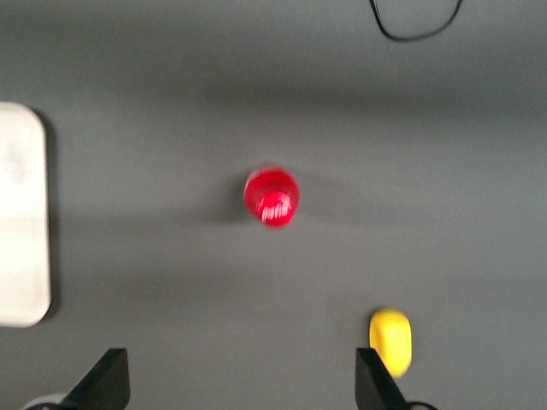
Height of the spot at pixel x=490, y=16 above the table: 0.00 meters.
